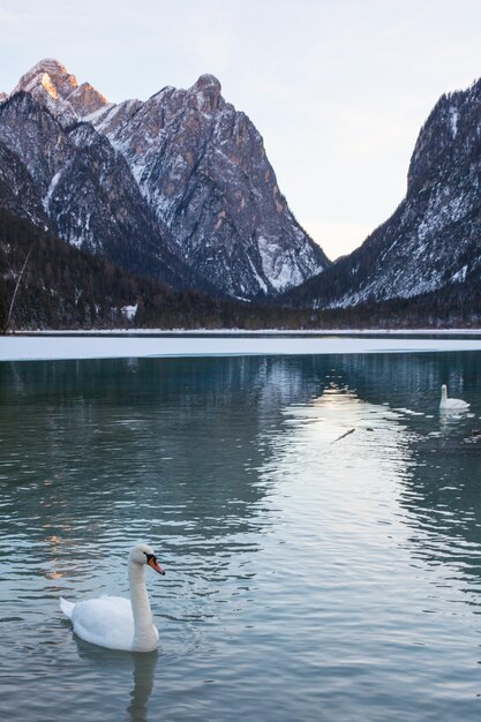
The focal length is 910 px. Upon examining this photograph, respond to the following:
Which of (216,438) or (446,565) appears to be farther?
(216,438)

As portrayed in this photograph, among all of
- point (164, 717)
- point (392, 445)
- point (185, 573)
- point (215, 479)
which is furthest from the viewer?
point (392, 445)

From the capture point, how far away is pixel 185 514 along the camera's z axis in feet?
75.0

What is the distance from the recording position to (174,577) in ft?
57.2

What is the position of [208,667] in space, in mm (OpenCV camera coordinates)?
(-469, 4442, 13266)

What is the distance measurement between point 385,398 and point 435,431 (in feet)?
51.4

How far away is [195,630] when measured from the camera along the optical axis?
1472cm

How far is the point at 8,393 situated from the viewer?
56.2 metres

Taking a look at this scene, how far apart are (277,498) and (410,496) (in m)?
3.66

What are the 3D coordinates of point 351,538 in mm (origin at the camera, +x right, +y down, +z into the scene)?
(2461, 3936, 20328)

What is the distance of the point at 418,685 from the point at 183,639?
374cm

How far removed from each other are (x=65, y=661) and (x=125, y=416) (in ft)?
100

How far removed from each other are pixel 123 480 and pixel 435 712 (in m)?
16.8

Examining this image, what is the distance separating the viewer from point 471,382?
6525cm

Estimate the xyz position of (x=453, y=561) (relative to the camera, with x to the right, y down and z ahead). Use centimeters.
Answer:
(435, 408, 1864)

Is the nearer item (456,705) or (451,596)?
(456,705)

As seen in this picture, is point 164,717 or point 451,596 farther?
point 451,596

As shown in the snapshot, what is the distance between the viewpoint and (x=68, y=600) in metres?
16.0

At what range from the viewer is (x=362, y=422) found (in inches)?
1629

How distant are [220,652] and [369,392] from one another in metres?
44.3

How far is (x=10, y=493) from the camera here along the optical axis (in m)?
25.4

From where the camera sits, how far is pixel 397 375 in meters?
73.2

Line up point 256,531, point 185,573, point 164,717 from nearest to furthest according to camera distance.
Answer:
point 164,717
point 185,573
point 256,531
